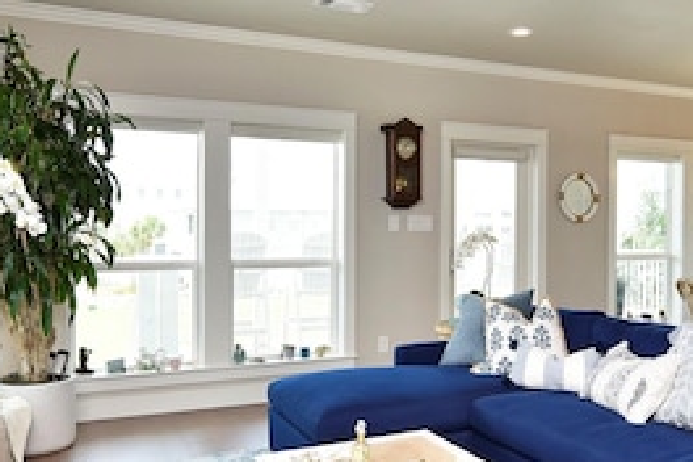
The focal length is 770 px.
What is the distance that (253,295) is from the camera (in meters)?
5.61

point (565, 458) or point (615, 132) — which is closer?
point (565, 458)

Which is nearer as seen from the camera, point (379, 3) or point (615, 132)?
point (379, 3)

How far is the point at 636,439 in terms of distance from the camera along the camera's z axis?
2727mm

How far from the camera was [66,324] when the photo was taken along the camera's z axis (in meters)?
5.11

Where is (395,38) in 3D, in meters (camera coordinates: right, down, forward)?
(0.37, -1.35, 5.48)

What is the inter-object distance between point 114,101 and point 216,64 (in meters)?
0.72

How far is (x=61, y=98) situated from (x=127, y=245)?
1.09 metres

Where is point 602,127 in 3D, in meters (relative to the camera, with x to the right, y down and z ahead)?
(2.30, -0.92, 6.66)

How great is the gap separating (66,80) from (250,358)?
85.9 inches

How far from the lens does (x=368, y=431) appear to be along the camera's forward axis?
3531mm

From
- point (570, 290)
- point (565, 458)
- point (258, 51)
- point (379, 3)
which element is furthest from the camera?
point (570, 290)

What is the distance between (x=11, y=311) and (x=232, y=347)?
148cm

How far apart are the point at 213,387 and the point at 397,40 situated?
275 cm

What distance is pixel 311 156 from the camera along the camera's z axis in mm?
5745

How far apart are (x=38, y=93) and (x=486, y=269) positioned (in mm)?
3054

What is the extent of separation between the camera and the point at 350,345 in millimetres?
5740

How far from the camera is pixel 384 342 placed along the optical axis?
5.88 metres

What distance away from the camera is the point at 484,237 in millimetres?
5332

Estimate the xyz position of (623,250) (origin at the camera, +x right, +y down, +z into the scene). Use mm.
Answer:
(2591, 185, 6865)

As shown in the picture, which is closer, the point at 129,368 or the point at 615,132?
the point at 129,368

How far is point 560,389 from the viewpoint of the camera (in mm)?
3620

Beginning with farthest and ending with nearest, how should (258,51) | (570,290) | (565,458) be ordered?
(570,290), (258,51), (565,458)
